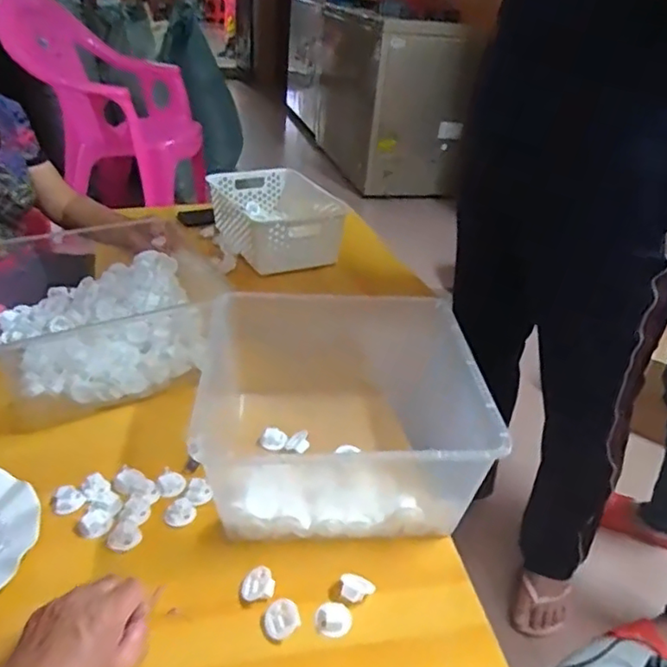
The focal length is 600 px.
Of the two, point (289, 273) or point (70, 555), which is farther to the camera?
point (289, 273)

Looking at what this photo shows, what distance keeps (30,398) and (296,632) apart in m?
0.460

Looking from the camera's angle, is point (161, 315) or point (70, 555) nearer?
point (70, 555)

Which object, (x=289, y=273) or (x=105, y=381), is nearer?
(x=105, y=381)

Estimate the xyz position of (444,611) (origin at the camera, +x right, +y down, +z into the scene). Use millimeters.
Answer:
(104, 260, 563)

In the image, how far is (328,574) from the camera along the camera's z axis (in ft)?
1.946

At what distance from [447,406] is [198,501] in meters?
0.296

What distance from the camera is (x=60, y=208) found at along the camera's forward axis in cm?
126.4

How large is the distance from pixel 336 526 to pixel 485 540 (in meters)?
0.768

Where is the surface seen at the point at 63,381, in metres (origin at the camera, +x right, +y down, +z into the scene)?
(-0.359, 0.064, 0.798)

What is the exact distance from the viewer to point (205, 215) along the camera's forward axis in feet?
4.404

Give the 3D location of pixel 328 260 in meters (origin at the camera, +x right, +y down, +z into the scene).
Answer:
(-0.009, -0.143, 1.174)

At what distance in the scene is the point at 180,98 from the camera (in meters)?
2.534

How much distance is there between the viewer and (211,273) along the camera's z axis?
1.024 meters

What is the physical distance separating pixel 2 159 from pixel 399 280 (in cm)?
78.5

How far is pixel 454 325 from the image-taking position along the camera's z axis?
2.405 feet

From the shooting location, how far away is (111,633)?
18.17 inches

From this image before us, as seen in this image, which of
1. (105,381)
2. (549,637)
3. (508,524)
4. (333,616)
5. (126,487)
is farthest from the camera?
(508,524)

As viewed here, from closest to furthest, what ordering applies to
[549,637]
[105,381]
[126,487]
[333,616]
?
[333,616]
[126,487]
[105,381]
[549,637]

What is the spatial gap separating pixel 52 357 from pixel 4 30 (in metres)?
1.899

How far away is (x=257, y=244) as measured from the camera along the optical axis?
3.604 feet

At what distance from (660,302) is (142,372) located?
700mm

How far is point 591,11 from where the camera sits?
0.787 m
